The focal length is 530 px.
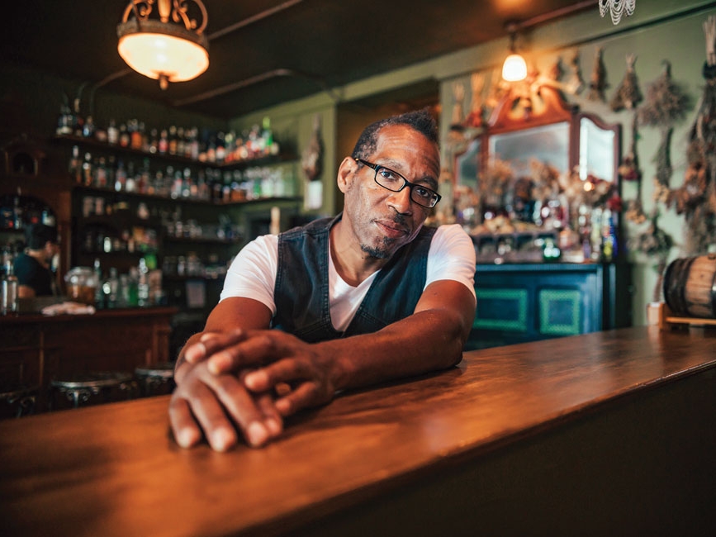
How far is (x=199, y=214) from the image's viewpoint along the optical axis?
7.12 metres

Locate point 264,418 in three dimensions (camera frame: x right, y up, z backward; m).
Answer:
(-0.10, -0.16, -0.57)

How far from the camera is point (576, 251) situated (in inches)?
160

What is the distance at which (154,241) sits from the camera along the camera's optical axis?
6.24 metres

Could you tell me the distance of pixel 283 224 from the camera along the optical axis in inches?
260

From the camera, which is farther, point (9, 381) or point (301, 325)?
point (9, 381)

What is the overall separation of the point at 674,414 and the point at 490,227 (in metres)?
3.54

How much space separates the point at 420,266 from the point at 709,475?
88cm

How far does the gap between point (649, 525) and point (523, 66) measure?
12.3 ft

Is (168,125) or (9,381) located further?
(168,125)

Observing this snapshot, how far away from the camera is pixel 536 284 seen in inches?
159

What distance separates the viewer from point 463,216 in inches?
191

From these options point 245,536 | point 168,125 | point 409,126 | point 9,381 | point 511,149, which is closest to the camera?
point 245,536

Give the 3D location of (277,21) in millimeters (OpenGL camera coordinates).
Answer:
(-677, 2082, -4480)

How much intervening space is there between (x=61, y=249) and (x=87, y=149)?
4.17 ft

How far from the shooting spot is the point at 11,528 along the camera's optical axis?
0.37 metres

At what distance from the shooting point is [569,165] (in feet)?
14.3

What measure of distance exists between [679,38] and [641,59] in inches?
10.6

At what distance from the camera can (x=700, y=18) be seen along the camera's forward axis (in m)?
3.85

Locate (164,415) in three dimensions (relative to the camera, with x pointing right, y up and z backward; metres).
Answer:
(-0.24, -0.18, -0.65)

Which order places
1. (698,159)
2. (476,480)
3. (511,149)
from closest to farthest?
(476,480), (698,159), (511,149)

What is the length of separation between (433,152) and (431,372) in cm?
67

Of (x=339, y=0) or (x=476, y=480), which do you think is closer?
(x=476, y=480)
